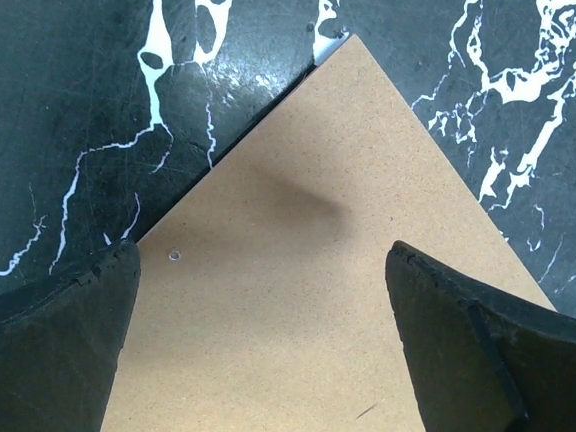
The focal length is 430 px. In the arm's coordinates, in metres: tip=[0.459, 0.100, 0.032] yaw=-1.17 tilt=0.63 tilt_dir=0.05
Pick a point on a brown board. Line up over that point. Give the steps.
Brown board: pixel (262, 351)
Spot straight below the gripper: (251, 231)
Gap right in the picture ≈ 0.005 m
Gap up in the picture ≈ -0.055 m
Picture right, in the arm's axes = (cos(yaw), sin(yaw)) = (cos(-1.17), sin(-1.17)) = (0.390, -0.921)
Picture up, in the arm's axes = (-sin(yaw), cos(yaw)) = (0.921, 0.390)
Move = gap right × picture right + gap up × picture up = 0.005 × (0.390, -0.921) + (-0.055) × (0.921, 0.390) = (-0.049, -0.026) m
New position = tip + move = (0.459, 0.100) + (-0.049, -0.026) = (0.410, 0.074) m
Length of the move = √((-0.049)² + (-0.026)²) = 0.055 m
Lined up before moving (within 0.02 m)? 0.055 ≥ 0.02, so no
